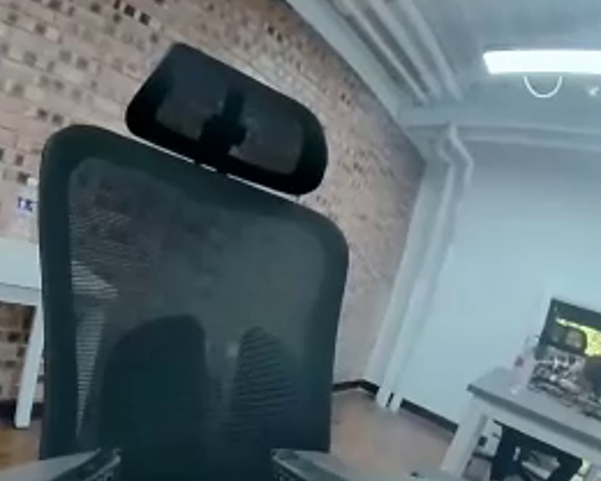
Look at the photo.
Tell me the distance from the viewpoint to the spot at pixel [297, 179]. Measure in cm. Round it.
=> I'd say 61 centimetres.
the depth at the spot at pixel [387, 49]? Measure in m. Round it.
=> It's 2.26 metres away.
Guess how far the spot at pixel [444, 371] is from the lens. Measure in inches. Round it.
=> I'd say 113 inches.
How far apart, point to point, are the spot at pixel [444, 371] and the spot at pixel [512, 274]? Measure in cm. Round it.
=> About 96 centimetres apart.
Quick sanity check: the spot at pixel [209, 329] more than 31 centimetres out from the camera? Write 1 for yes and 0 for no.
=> 1
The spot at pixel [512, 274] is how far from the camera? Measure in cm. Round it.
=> Roughly 285 centimetres.
